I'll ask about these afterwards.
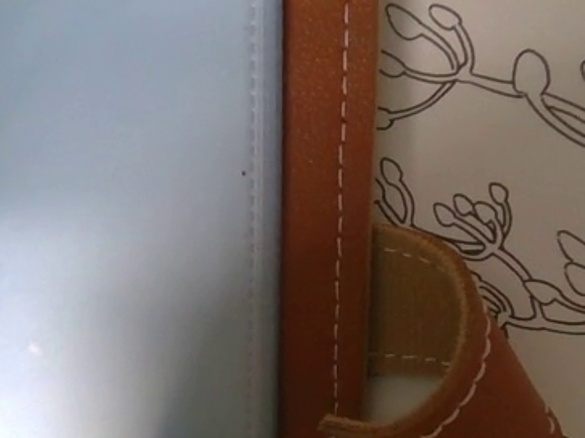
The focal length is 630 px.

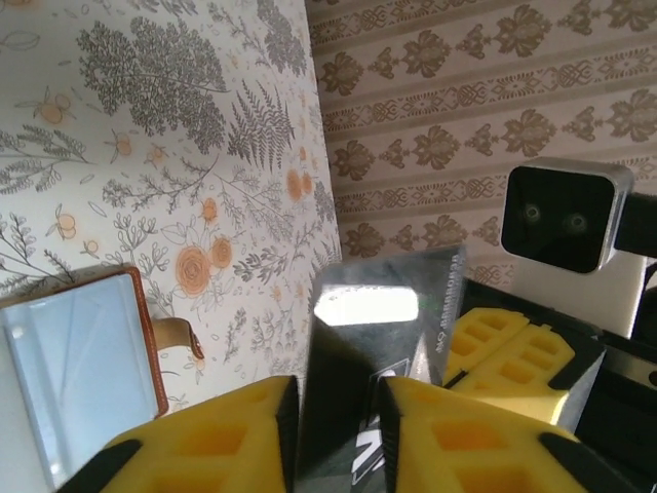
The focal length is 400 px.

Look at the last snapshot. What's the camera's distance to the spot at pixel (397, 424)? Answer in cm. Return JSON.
{"result_cm": 7.2}
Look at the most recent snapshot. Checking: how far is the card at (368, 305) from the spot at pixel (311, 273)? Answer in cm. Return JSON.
{"result_cm": 44.9}
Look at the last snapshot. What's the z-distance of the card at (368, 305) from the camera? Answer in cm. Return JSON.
{"result_cm": 8.1}
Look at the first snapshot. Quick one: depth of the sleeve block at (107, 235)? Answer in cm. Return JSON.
{"result_cm": 8.7}
